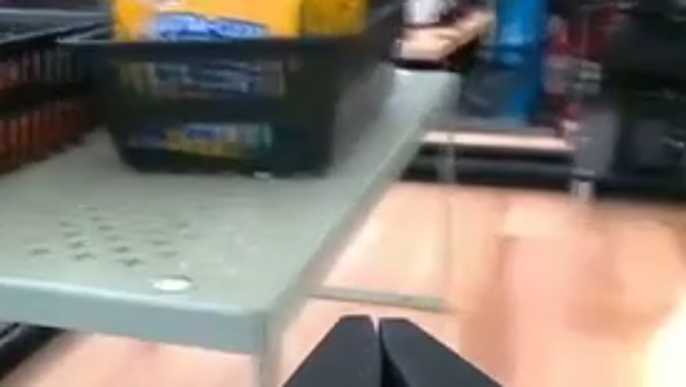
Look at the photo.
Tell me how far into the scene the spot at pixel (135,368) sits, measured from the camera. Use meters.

0.464 m

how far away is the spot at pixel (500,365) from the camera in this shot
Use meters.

0.461 m

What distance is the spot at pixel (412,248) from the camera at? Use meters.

0.623 m

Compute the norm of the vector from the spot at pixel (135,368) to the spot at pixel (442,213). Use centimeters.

31.6 cm

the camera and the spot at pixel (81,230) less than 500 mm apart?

yep

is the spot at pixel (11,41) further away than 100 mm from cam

yep

